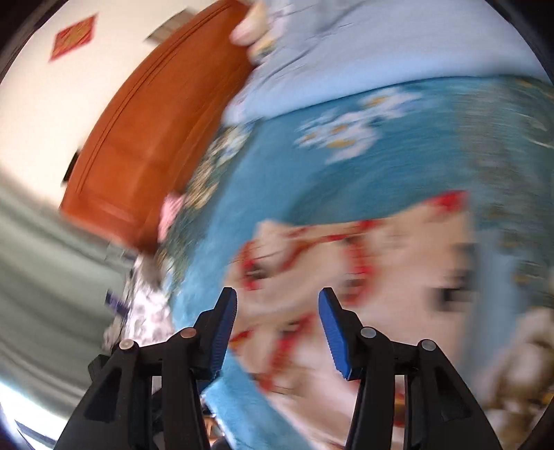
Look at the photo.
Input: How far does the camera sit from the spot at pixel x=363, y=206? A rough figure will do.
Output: Approx. 19 cm.
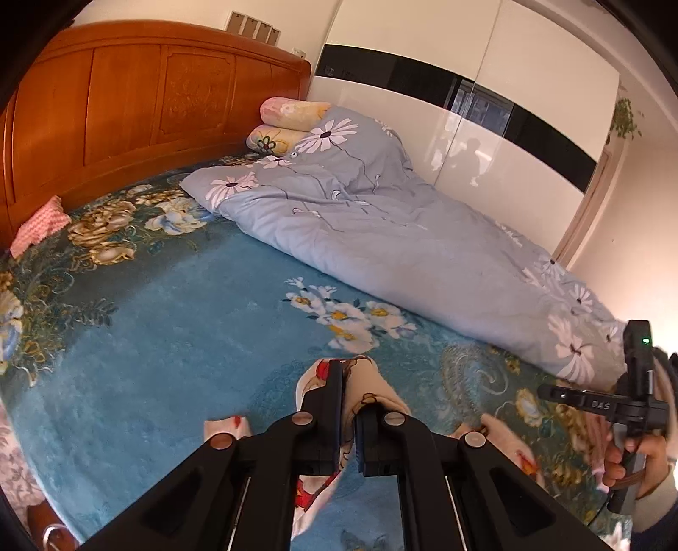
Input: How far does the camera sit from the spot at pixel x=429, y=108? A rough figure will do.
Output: Approx. 127 cm.
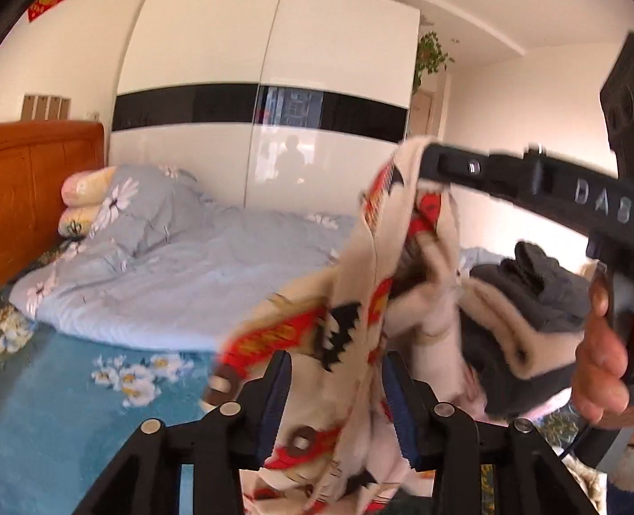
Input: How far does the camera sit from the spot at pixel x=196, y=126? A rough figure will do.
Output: Approx. 152 cm.
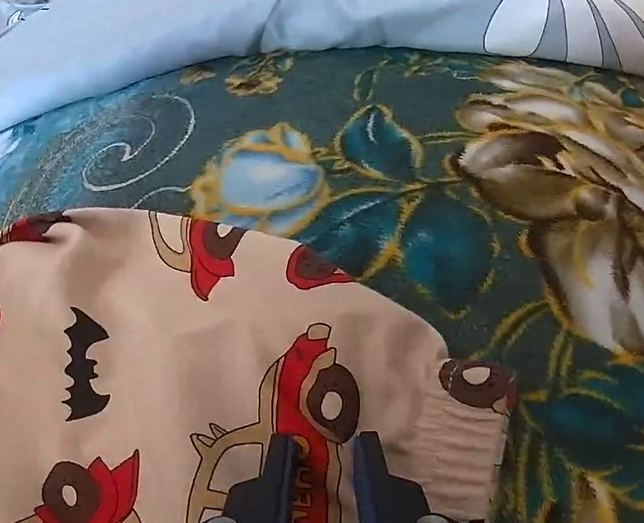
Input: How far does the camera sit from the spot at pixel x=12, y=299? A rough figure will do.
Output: Approx. 14 cm.
